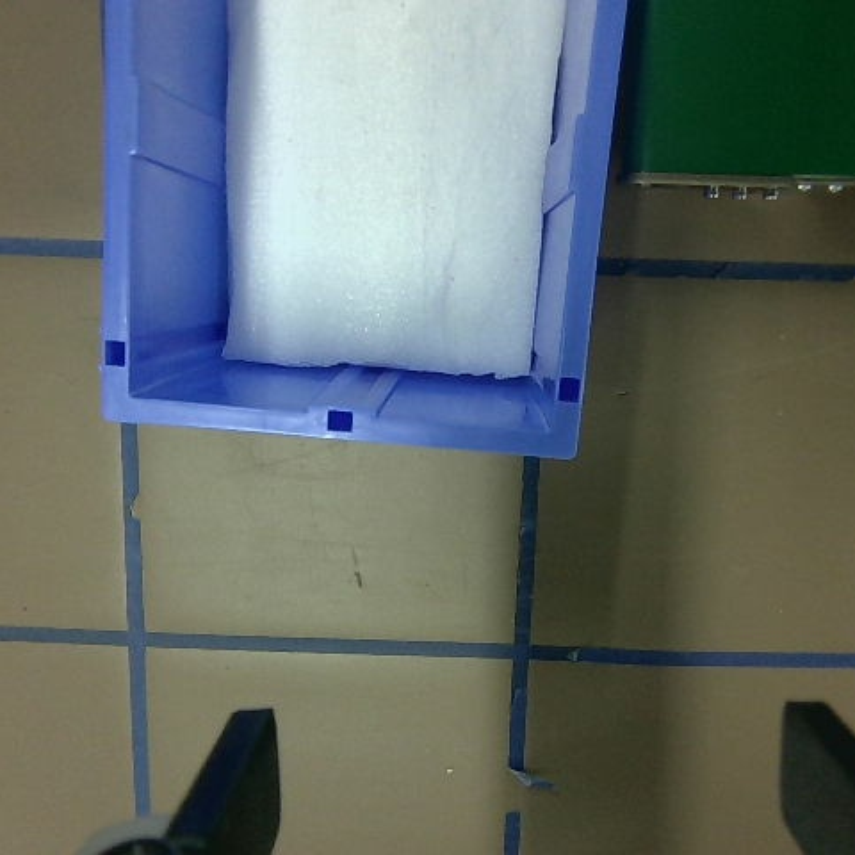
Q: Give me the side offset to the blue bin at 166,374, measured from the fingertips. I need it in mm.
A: 150 millimetres to the left
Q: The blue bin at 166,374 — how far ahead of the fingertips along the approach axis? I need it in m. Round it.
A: 0.23 metres
